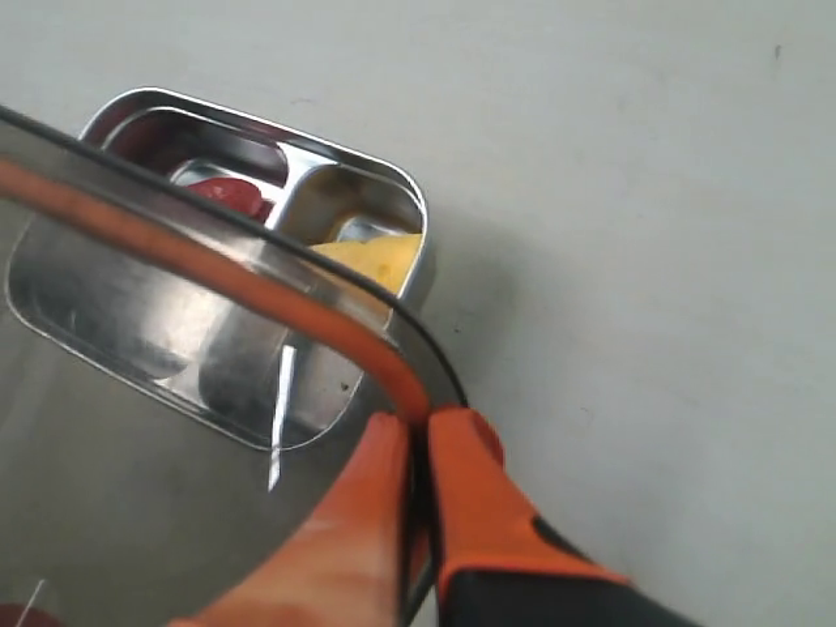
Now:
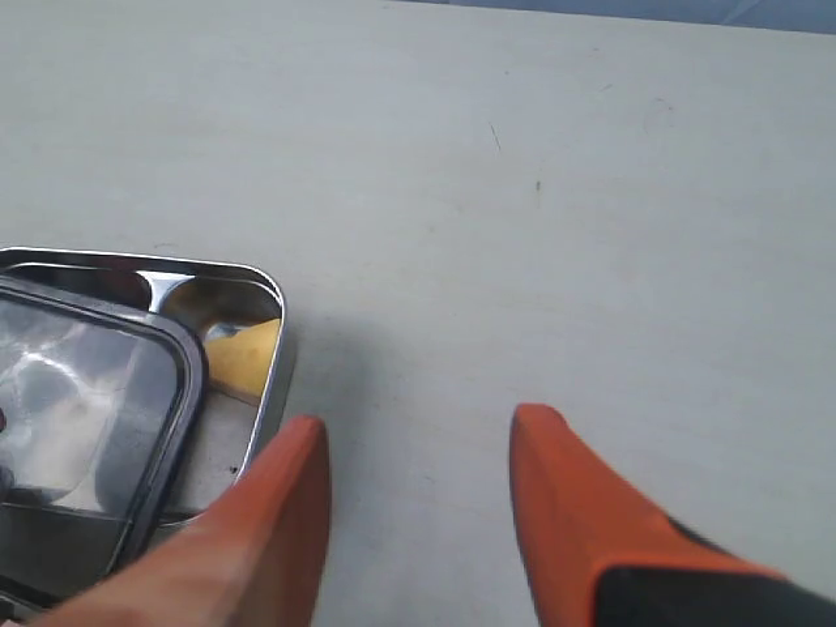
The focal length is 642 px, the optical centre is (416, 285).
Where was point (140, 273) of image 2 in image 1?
[280, 146]
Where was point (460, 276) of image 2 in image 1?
[653, 176]
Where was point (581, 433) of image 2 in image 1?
[793, 394]
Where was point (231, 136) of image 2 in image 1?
out of view
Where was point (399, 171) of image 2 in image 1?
[588, 34]
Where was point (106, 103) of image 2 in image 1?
out of view
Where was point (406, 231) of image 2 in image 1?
[589, 114]
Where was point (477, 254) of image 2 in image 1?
[680, 149]
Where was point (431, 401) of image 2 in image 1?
[597, 328]
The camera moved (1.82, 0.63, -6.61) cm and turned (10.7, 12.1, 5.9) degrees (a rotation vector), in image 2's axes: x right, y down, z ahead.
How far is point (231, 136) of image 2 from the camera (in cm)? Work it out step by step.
Same point in image 1: out of view, so can't triangulate
Estimated depth ≈ 52.9 cm
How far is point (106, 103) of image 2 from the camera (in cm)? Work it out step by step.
Same point in image 1: out of view, so can't triangulate
Estimated depth ≈ 56.3 cm
